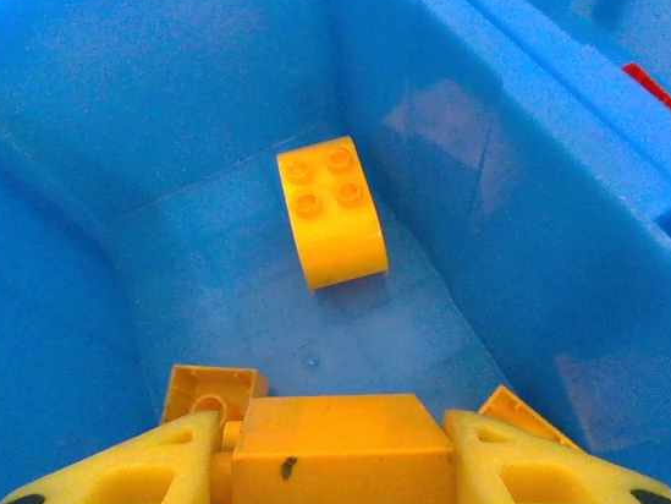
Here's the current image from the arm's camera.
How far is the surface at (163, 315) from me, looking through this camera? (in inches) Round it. 8 in or so.
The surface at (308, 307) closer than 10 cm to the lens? nope
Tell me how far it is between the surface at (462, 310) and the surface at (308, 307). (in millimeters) About 62 mm, straight-line.
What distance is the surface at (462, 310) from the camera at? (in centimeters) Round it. Somewhere near 19 cm.
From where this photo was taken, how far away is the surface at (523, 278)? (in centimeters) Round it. That's 13 cm.
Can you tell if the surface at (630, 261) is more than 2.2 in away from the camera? yep
